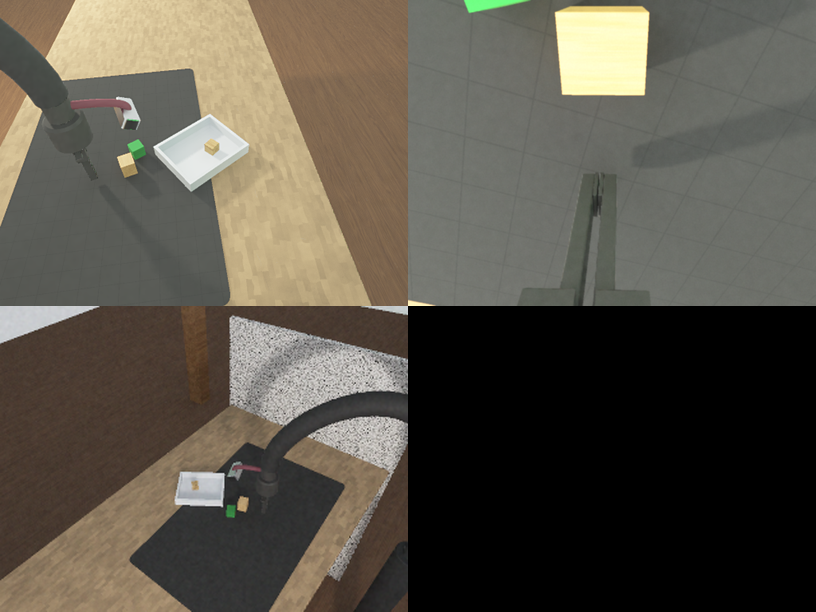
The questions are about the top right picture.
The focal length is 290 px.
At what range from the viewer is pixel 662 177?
17.4 cm

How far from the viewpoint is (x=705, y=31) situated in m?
0.133

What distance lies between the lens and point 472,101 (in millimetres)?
153

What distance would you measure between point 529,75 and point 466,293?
0.621 feet

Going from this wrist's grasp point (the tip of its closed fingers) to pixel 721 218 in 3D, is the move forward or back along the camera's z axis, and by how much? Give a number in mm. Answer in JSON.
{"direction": "forward", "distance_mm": 27}

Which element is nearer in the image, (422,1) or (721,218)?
(422,1)

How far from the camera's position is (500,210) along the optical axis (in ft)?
0.621

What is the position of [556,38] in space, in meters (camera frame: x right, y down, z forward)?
(-0.026, -0.053, 0.137)

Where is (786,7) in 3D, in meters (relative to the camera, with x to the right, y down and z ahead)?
(0.076, -0.063, 0.128)

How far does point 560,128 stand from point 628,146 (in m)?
0.039

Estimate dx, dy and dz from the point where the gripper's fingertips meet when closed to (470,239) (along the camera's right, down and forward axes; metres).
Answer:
(-0.091, 0.043, 0.042)

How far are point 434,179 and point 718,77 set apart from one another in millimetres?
173

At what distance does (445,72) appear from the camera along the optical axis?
146 millimetres

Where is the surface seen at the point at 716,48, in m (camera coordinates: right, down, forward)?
(0.049, -0.049, 0.137)

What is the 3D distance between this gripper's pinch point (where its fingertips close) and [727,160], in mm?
74

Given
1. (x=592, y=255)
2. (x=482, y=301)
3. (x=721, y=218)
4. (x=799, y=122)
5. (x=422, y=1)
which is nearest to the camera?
(x=422, y=1)

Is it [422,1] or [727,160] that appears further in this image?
[727,160]

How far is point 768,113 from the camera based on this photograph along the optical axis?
0.499 feet

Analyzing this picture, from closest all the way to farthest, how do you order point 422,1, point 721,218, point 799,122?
point 422,1
point 799,122
point 721,218

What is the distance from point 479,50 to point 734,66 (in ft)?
0.402

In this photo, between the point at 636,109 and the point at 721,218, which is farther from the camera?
the point at 721,218

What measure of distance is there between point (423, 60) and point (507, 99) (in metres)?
0.043

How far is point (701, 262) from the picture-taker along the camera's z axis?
209 mm

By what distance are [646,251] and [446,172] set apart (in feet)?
0.454

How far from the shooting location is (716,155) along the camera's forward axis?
16.5cm

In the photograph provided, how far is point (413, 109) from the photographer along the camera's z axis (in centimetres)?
15.6

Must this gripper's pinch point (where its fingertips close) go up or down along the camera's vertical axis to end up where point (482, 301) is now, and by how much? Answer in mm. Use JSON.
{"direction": "down", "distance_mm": 104}
